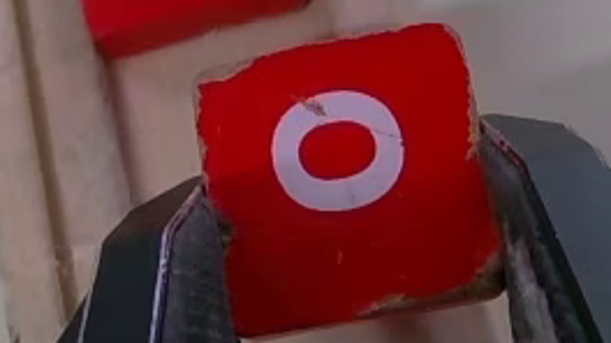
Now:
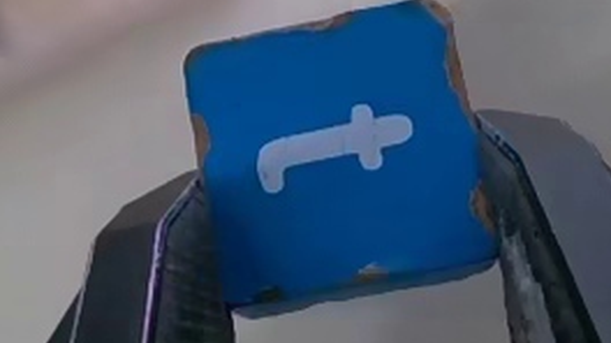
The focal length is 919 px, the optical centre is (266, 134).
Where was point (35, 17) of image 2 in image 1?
out of view
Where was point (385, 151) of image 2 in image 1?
moved
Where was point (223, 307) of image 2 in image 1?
on the gripper
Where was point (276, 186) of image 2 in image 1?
moved
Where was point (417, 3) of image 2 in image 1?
moved
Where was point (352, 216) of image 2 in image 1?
moved
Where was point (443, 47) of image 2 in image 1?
moved
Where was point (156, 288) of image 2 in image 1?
on the gripper
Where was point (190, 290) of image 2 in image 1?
on the gripper
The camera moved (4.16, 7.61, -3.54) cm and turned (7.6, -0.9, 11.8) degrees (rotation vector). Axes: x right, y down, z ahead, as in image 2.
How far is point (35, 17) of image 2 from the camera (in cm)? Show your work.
In image 1: out of view, so can't triangulate
Estimated depth ≈ 14.0 cm
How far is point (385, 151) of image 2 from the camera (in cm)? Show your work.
In image 1: it moved, so can't triangulate
Estimated depth ≈ 9.5 cm
